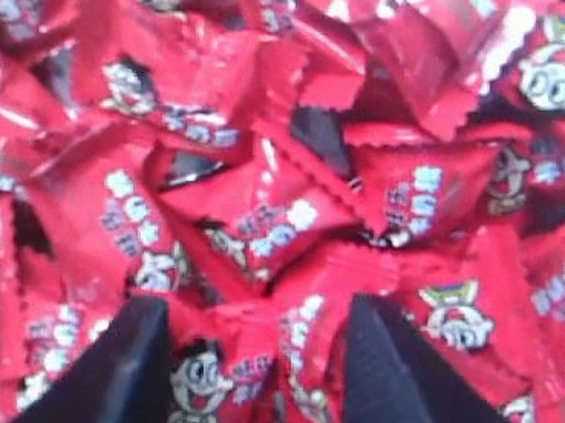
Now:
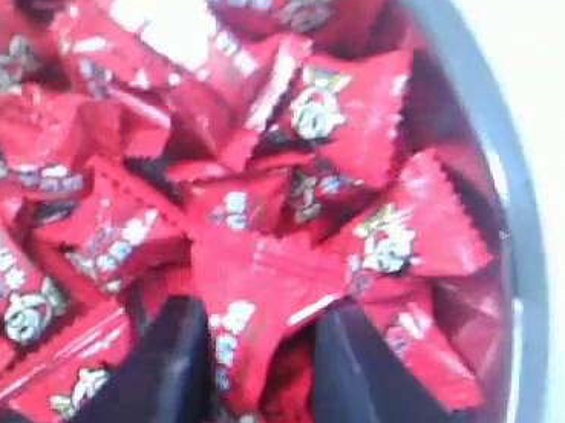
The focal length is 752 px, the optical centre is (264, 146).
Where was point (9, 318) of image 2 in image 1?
[141, 280]
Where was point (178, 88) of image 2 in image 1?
[387, 24]
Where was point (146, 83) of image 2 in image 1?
[346, 15]
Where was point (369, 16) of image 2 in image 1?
out of view
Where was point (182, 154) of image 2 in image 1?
[373, 111]
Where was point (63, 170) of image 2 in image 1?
[218, 120]
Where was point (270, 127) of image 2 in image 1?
[493, 89]
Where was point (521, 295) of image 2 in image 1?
out of view
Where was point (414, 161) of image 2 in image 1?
out of view
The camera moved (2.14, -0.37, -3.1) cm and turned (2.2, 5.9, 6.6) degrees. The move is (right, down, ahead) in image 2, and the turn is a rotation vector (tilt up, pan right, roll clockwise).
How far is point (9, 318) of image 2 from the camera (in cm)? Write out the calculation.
In image 1: (141, 280)
Lens distortion: small
Corrected for the turn = (141, 280) rotated by (-2.2, -5.9, -6.6) degrees = (77, 331)
Disparity in x = 77 − 9 = 68 px
Pixels from centre = 77 − 264 = -187 px
Depth = (focal length × move right − pixels from centre × move ahead) / disparity = (752 × 2.14 − (-187) × (-3.1)) / 68 = (1609.28 − 579.7) / 68 = 1029.58 / 68 = 15.1 cm
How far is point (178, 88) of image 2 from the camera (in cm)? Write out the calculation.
In image 1: (387, 24)
Lens distortion: small
Corrected for the turn = (387, 24) rotated by (-2.2, -5.9, -6.6) degrees = (295, 46)
Disparity in x = 295 − 178 = 117 px
Pixels from centre = 295 − 264 = 31 px
Depth = (focal length × move right − pixels from centre × move ahead) / disparity = (752 × 2.14 − 31 × (-3.1)) / 117 = (1609.28 − (-96.1)) / 117 = 1705.38 / 117 = 14.6 cm
